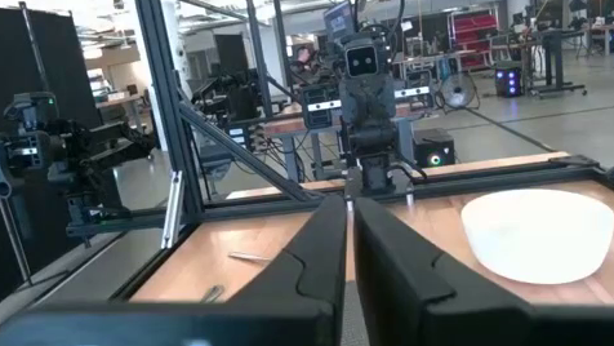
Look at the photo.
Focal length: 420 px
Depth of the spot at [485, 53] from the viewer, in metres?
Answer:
4.347 metres
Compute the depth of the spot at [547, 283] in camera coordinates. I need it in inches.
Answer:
19.7 inches
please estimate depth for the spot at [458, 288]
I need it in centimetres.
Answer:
6.2 centimetres
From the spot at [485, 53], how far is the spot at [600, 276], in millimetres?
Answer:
4395 millimetres
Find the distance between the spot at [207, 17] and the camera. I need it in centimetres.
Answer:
403.4 centimetres
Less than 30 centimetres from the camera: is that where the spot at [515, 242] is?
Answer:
nope
